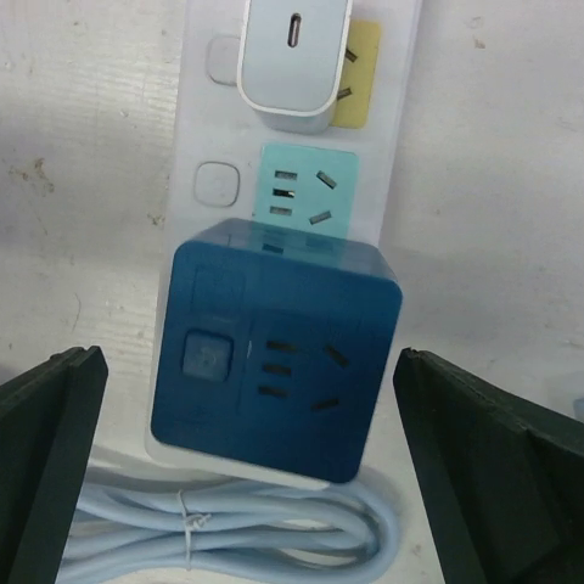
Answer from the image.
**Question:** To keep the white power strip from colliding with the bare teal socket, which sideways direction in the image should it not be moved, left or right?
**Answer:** right

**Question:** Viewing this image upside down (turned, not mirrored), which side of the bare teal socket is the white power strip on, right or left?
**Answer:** right

